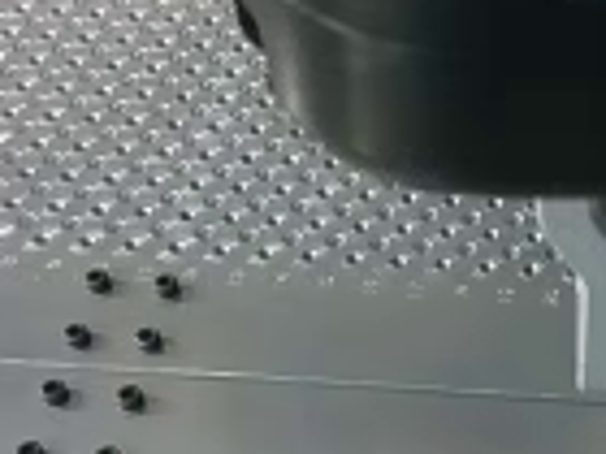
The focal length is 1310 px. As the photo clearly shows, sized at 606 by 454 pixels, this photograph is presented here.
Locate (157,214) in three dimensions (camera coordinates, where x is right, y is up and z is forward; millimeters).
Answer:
(-65, 6, 626)

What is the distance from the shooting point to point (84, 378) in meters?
0.563

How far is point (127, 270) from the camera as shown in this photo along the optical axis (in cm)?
60.3

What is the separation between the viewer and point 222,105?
67.4 centimetres

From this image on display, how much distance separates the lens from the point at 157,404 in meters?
0.551

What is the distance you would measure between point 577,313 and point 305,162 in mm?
159

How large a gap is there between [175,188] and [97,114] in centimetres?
6.8

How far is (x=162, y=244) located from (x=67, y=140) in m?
0.088

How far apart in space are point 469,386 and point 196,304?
0.127 metres

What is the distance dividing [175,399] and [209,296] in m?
0.056

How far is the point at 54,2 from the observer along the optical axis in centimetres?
74.4

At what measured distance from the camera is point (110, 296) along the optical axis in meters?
0.594

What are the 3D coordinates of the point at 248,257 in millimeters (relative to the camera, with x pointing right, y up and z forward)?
(-24, -14, 601)

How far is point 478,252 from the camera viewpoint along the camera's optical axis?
1.928 feet

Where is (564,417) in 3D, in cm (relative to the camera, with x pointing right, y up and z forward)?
(10.5, -7.7, 52.2)

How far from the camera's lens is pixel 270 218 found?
0.617 meters

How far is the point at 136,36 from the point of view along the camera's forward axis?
0.717 metres
